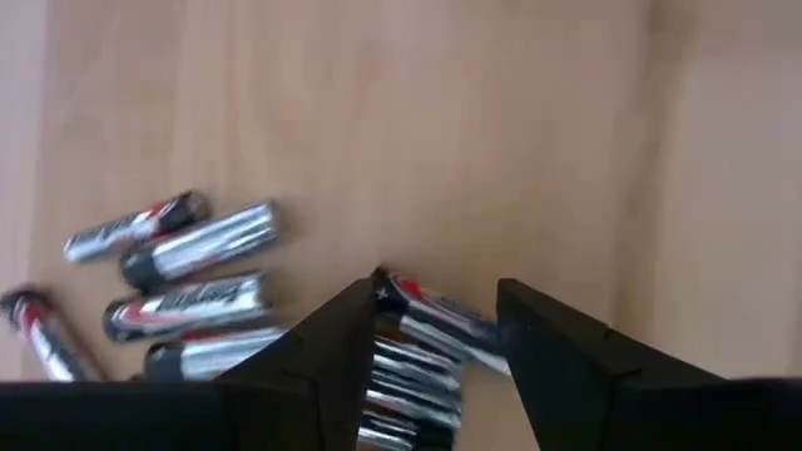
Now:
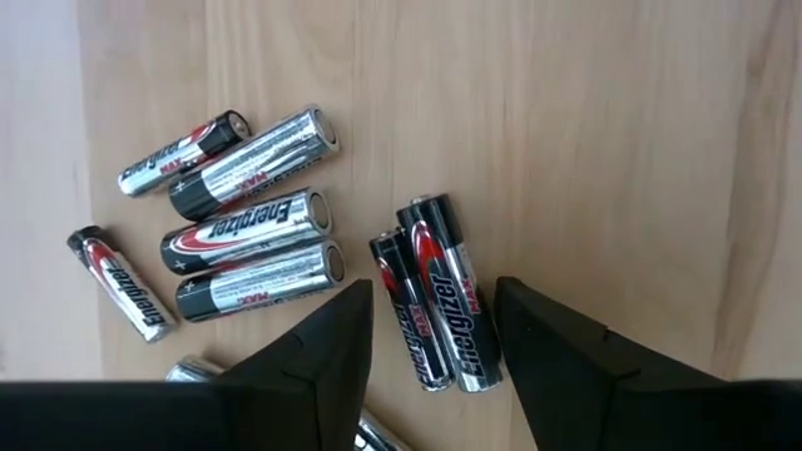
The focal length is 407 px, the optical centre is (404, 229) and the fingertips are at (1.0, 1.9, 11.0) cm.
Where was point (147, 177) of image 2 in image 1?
[97, 246]
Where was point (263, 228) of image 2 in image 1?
[212, 306]
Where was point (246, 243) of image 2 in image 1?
[193, 318]
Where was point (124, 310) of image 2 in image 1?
[50, 374]
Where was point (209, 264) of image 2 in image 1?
[153, 336]
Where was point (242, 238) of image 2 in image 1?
[190, 314]
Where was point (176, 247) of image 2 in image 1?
[120, 317]
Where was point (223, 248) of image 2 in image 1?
[170, 322]
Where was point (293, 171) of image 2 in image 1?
[246, 254]
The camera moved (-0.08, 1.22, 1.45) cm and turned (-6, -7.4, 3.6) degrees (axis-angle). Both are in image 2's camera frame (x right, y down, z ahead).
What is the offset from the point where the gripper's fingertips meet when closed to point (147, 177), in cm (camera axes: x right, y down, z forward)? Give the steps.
In image 1: (97, 246)
Lens distortion: small
Corrected for the turn = (97, 246) rotated by (6, 7.4, -3.6) degrees = (173, 220)
Shift in y = 220 - 177 = 43 px
Pixels from centre = 220 - 229 = -9 px
Depth = (focal length * move down - pixels from centre * move ahead) / shift = (407 * 1.22 - (-9) * 1.45) / 43 = (496.54 - (-13.05)) / 43 = 509.59 / 43 = 11.9 cm
Right of the camera = (x - centre x) * depth / focal length = (147 - 404) * 11.9 / 407 = -7.5 cm
Down from the camera = (y - centre y) * depth / focal length = (177 - 229) * 11.9 / 407 = -1.5 cm
From the fingertips = (right, down, depth) - fingertips = (-7.5, -1.5, 11.9) - (1.0, 1.9, 11.0) = (-8.5, -3.4, 0.9) cm
If I closed now, would that point be between the fingertips? no
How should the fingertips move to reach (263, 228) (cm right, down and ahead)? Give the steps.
In image 1: (212, 306)
Lens distortion: small
Corrected for the turn = (212, 306) rotated by (6, 7.4, -3.6) degrees = (279, 269)
Shift in y = 269 - 228 = 41 px
Pixels from centre = 269 - 229 = 40 px
Depth = (focal length * move down - pixels from centre * move ahead) / shift = (407 * 1.22 - 40 * 1.45) / 41 = (496.54 - 58) / 41 = 438.54 / 41 = 10.7 cm
Right of the camera = (x - centre x) * depth / focal length = (263 - 404) * 10.7 / 407 = -3.7 cm
Down from the camera = (y - centre y) * depth / focal length = (228 - 229) * 10.7 / 407 = 0.0 cm
From the fingertips = (right, down, depth) - fingertips = (-3.7, 0.0, 10.7) - (1.0, 1.9, 11.0) = (-4.7, -1.9, -0.3) cm
If I closed now, would that point be between the fingertips? no
